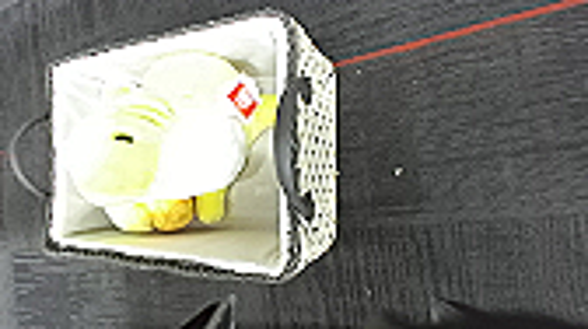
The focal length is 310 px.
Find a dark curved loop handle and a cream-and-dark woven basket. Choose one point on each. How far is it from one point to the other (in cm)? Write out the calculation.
Dark curved loop handle: at (285, 145), depth ≈ 26.8 cm
Cream-and-dark woven basket: at (267, 225), depth ≈ 48.6 cm
Gap across the image ≈ 11.6 cm
Depth gap = 48.6 - 26.8 = 21.8 cm
Straight-line distance = sqrt(gap across the image^2 + depth gap^2) = sqrt(11.6^2 + 21.8^2) = 24.7 cm
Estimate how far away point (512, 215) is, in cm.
37.7
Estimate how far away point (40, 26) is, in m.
0.72
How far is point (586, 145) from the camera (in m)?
0.35
